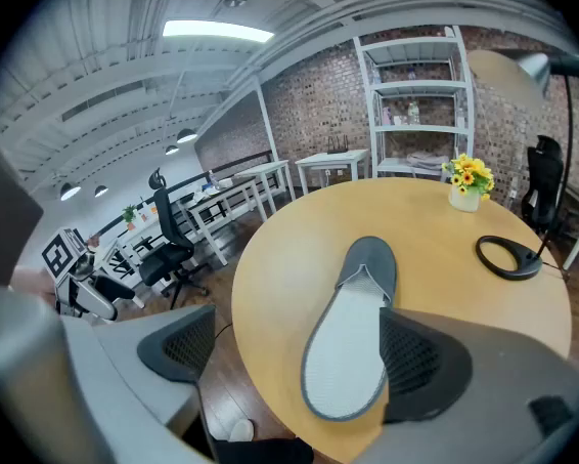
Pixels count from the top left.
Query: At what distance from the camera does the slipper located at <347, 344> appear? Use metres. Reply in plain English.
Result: Seen from the camera, the slipper located at <347, 344> lies at a depth of 0.22 m.
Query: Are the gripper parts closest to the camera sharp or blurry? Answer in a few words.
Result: Blurry, out of focus
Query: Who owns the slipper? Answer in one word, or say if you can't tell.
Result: Unknown
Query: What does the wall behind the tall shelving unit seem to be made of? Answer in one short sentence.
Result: It seems to be made of brick.
